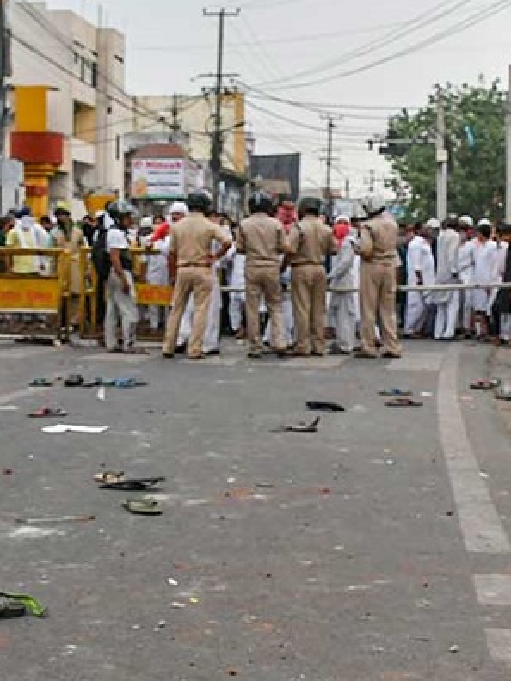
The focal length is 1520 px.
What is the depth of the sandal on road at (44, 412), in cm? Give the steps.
Opposite edges: (26, 416), (67, 413)
Actual size ≈ 30.5 cm
Apparent size = √((67 − 26)² + (416 − 413)²) = 41 px
Depth = focal length × actual size ÷ apparent size = 1520 × 30.5 ÷ 41 = 1130.7 cm
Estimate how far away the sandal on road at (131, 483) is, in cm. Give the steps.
Opposite edges: (99, 484), (163, 481)
Actual size ≈ 33.5 cm
Apparent size = √((163 − 99)² + (484 − 481)²) = 64 px
Depth = focal length × actual size ÷ apparent size = 1520 × 33.5 ÷ 64 = 795.6 cm
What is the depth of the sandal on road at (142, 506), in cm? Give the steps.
Opposite edges: (122, 506), (161, 506)
Actual size ≈ 19.0 cm
Apparent size = 161 − 122 = 39 px
Depth = focal length × actual size ÷ apparent size = 1520 × 19.0 ÷ 39 = 740.5 cm
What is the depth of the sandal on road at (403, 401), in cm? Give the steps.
Opposite edges: (384, 403), (422, 402)
Actual size ≈ 32.6 cm
Apparent size = √((422 − 384)² + (403 − 402)²) = 38 px
Depth = focal length × actual size ÷ apparent size = 1520 × 32.6 ÷ 38 = 1304.0 cm
